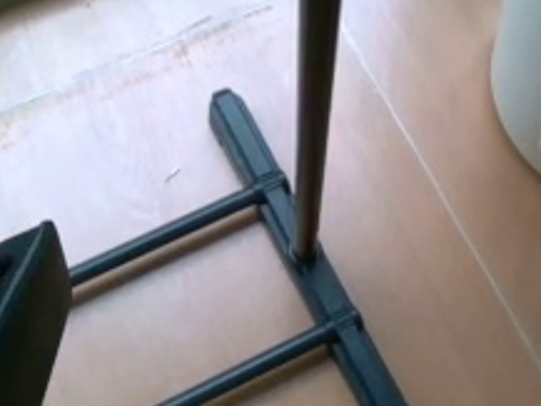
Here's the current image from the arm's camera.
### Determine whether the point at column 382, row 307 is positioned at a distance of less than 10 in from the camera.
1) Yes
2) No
2

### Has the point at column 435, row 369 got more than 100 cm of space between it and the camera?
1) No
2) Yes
1

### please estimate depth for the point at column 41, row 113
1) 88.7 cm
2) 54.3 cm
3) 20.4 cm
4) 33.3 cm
1

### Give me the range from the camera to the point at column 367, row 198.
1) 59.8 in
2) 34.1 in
2

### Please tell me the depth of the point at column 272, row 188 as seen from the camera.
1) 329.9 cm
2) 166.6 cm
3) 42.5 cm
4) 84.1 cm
4

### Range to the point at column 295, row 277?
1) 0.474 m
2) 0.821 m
2

